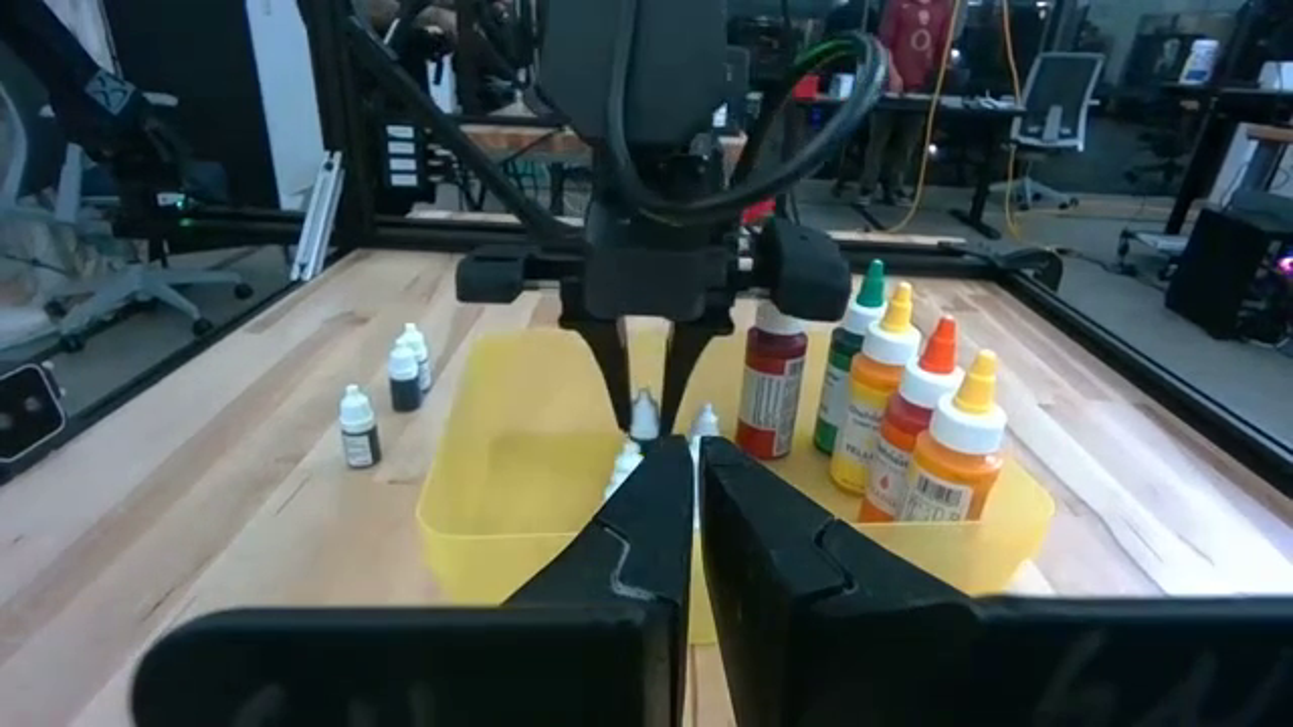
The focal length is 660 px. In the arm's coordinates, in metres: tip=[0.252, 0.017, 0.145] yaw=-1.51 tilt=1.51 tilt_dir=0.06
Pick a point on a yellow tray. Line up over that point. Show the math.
Yellow tray: pixel (510, 501)
Where the gripper would land: below the picture
Offset right in the picture ≈ -0.081 m
Offset up in the picture ≈ 0.199 m
Picture right, in the arm's axes = (cos(yaw), sin(yaw)) = (cos(-1.51), sin(-1.51)) = (0.061, -0.998)
Picture up, in the arm's axes = (-sin(yaw), cos(yaw)) = (0.998, 0.061)
Move = offset right * picture right + offset up * picture up = -0.081 * (0.061, -0.998) + 0.199 * (0.998, 0.061) = (0.194, 0.093) m
Target = tip + move = (0.252, 0.017) + (0.194, 0.093) = (0.446, 0.110) m
Distance to move = sqrt(0.194^2 + 0.093^2) = 0.215 m
Already lined up (within 0.02 m)? 0.215 >= 0.02, so no
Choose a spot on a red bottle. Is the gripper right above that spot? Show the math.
Red bottle: pixel (774, 340)
Where the gripper would land: below the picture
Offset right in the picture ≈ 0.063 m
Offset up in the picture ≈ 0.248 m
Picture right, in the arm's axes = (cos(yaw), sin(yaw)) = (cos(-1.51), sin(-1.51)) = (0.061, -0.998)
Picture up, in the arm's axes = (-sin(yaw), cos(yaw)) = (0.998, 0.061)
Move = offset right * picture right + offset up * picture up = 0.063 * (0.061, -0.998) + 0.248 * (0.998, 0.061) = (0.251, -0.048) m
Target = tip + move = (0.252, 0.017) + (0.251, -0.048) = (0.503, -0.031) m
Distance to move = sqrt(0.251^2 + (-0.048)^2) = 0.256 m
Lined up (within 0.02 m)? 0.256 >= 0.02, so no
